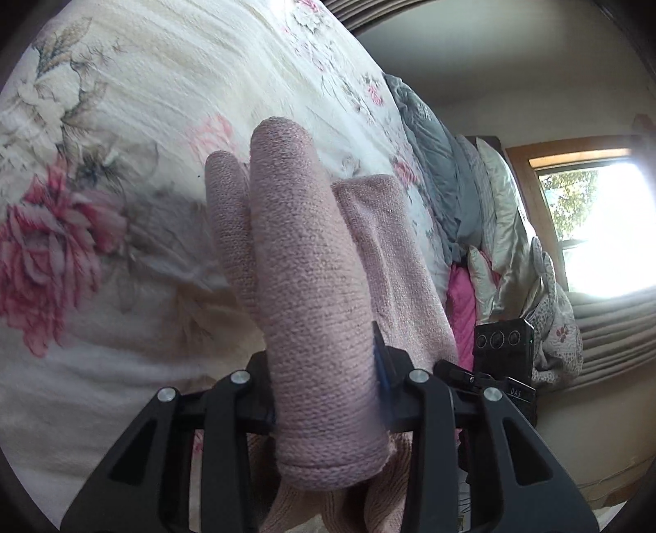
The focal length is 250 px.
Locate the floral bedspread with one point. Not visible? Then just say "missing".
(123, 172)
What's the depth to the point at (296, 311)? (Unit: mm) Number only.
78
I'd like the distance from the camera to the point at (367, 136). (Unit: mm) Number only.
504
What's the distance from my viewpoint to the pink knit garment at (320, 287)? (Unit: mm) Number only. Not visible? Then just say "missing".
79
